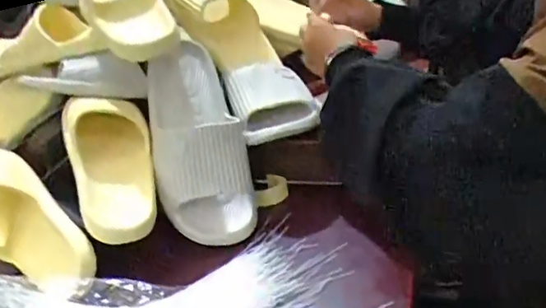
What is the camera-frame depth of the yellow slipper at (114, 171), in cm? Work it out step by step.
Edges: (101, 98), (118, 245)
Real size across the line of sight ≈ 17.4 cm
Size in pixels = √((118 - 101)² + (245 - 98)²) = 148 px
Focal length ≈ 540 px
Distance = focal length × real size / size in pixels = 540 × 17.4 / 148 = 63.5 cm
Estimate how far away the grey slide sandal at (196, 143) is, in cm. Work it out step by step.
Edges: (182, 41), (219, 245)
Real size across the line of sight ≈ 25.4 cm
Size in pixels = √((219 - 182)² + (245 - 41)²) = 207 px
Distance = focal length × real size / size in pixels = 540 × 25.4 / 207 = 66.3 cm
